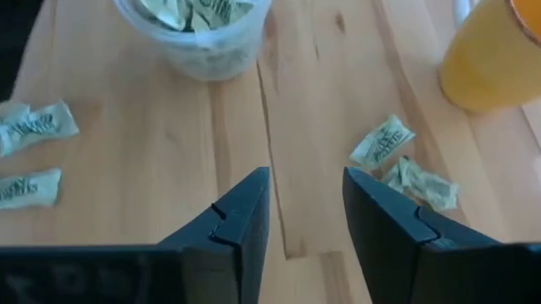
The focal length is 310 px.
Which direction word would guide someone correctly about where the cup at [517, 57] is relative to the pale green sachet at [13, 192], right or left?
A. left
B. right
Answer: B
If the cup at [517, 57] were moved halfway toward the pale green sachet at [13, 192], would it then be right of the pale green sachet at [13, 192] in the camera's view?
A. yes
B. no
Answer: A
